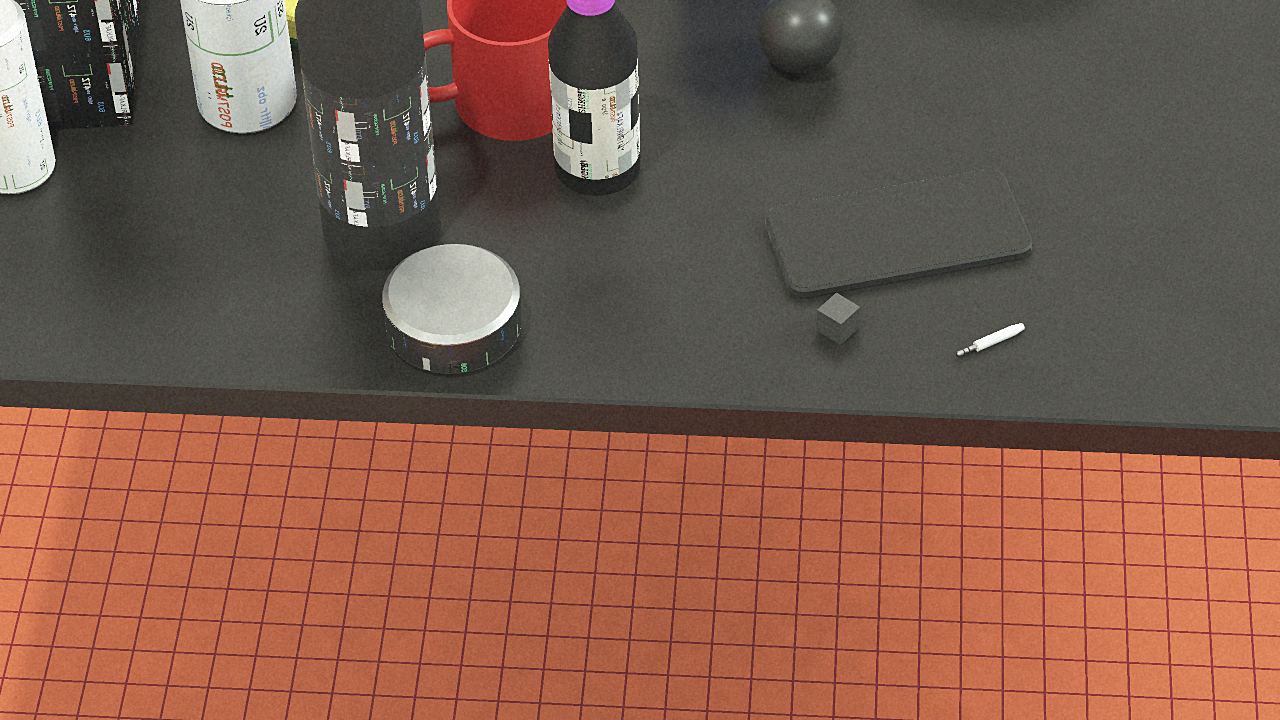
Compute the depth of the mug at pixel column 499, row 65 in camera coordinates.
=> Looks like 2.11 meters.
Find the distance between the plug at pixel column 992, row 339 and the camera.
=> Somewhere near 2.03 meters.
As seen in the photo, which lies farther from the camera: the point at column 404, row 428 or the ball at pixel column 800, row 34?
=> It's the point at column 404, row 428.
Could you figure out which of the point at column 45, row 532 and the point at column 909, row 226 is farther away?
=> The point at column 45, row 532, it's more distant.
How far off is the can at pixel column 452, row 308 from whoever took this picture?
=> The camera is 2.02 meters from the can at pixel column 452, row 308.
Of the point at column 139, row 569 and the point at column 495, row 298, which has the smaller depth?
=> The point at column 495, row 298 is closest.
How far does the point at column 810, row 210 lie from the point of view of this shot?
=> 2.10 meters or so.
